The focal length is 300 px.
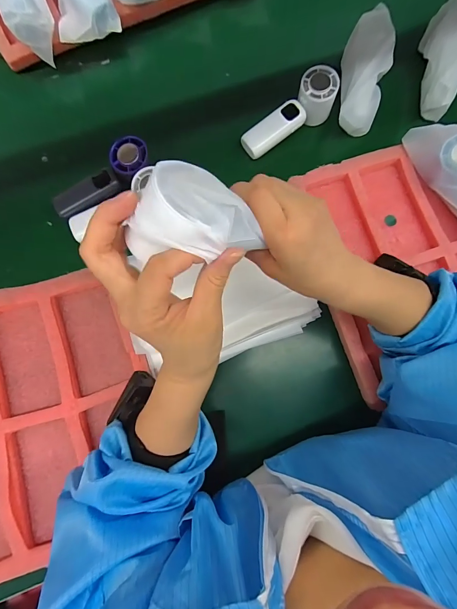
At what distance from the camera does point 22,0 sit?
0.42 m

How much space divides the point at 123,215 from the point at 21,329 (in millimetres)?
314

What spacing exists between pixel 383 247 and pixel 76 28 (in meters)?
0.54

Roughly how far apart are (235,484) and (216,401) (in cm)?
10.9

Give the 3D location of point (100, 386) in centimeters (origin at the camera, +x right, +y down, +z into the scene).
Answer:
(-16.8, 10.7, 39.6)

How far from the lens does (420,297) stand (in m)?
0.32

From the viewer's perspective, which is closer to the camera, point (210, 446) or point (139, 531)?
point (139, 531)

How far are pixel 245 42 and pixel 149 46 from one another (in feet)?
0.59

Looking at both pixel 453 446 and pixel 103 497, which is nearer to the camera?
pixel 453 446

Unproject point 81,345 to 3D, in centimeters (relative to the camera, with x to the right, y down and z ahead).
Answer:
(-19.9, 5.5, 40.7)

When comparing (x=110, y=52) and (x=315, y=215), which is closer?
(x=315, y=215)

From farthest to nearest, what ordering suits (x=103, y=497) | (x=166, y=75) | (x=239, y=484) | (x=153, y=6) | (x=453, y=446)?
(x=166, y=75)
(x=153, y=6)
(x=239, y=484)
(x=103, y=497)
(x=453, y=446)

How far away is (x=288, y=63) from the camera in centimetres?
58.5

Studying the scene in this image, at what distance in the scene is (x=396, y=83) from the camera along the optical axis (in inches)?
20.25

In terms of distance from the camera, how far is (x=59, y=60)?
0.47m

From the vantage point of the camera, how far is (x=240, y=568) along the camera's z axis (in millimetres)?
210

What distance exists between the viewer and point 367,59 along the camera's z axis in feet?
1.43

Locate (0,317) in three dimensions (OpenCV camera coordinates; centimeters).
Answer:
(-30.7, 1.8, 40.7)

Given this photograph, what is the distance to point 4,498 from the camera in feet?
1.18

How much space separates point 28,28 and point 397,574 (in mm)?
700

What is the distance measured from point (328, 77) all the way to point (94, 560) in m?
0.61

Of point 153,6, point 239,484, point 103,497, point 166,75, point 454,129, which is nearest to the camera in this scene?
point 103,497

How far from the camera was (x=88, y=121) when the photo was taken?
0.56m
